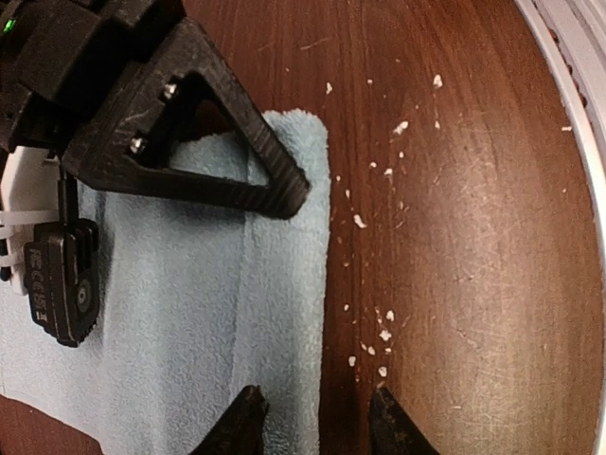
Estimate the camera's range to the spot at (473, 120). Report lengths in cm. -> 12.5 centimeters.
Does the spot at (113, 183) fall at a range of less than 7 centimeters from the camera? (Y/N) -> N.
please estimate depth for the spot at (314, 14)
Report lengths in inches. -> 6.1 inches.
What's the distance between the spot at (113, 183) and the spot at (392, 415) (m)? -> 0.109 meters.
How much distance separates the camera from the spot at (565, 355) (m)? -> 0.100 meters.
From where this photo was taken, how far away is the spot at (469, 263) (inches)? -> 4.6 inches.
